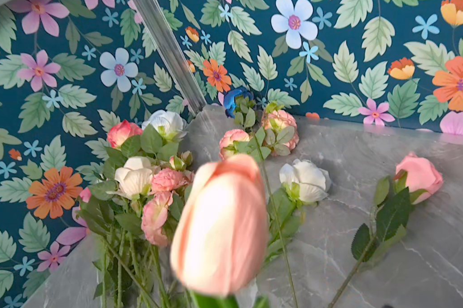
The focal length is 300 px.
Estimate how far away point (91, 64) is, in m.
0.632
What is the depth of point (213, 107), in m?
0.798
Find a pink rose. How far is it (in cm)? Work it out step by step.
Pixel: (422, 175)
Opposite edges: (406, 185), (432, 165)
Size in the image = sqrt((432 - 406)^2 + (185 - 165)^2) = 33 px
True size ≈ 4.2 cm
Distance = focal length * true size / size in the image = 300 * 4.2 / 33 = 38.2 cm
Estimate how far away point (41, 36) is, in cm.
55.6
